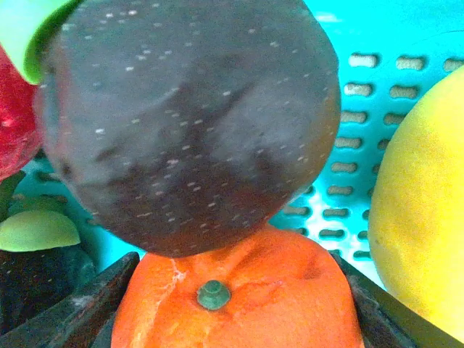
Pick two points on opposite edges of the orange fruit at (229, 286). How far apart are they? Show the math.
Actual size ≈ 5.9 cm
Edges: (128, 286), (349, 286)
Size in the image = 349 - 128 = 221 px
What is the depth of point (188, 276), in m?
0.074
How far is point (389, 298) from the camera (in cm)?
7.1
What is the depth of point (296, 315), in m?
0.065
